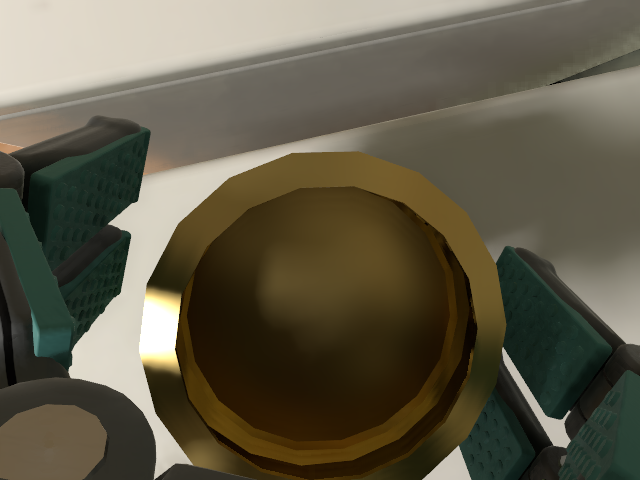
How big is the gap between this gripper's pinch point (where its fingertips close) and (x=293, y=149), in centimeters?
9.6

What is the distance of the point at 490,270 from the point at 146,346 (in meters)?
0.07

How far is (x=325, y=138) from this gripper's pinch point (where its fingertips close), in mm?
101

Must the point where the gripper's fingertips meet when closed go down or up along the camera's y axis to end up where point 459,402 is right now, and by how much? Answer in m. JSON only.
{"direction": "down", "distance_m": 0.022}

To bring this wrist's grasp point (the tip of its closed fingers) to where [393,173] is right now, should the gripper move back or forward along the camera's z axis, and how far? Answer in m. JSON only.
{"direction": "back", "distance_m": 0.042}

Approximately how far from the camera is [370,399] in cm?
10.8

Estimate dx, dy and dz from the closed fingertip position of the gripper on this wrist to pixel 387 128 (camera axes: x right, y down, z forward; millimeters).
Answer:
(34, -62, 85)

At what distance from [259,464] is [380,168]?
0.223ft

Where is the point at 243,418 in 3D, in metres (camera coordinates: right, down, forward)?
(-0.017, 0.040, 0.104)

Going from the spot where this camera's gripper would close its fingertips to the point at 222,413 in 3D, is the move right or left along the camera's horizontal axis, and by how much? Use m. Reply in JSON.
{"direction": "left", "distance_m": 0.018}

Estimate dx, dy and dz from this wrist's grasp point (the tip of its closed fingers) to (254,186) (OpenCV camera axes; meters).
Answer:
(-0.009, -0.020, -0.045)

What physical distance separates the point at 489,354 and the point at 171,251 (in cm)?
6.5

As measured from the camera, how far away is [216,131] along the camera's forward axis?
0.38 m

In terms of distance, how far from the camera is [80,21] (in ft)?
0.64

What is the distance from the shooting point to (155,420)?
21.2 cm

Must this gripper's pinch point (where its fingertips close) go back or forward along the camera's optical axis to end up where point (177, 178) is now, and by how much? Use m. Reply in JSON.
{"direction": "forward", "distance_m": 0.075}

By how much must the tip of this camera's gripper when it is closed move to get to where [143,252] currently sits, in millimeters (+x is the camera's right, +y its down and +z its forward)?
(-75, -5, 76)

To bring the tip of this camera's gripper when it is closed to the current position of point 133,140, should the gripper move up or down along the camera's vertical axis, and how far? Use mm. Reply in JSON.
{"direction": "up", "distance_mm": 34}

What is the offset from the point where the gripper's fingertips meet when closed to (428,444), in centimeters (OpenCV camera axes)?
(2.5, 3.0, -3.7)

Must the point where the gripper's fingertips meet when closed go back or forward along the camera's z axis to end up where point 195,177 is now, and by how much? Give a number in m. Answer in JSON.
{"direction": "forward", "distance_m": 0.076}
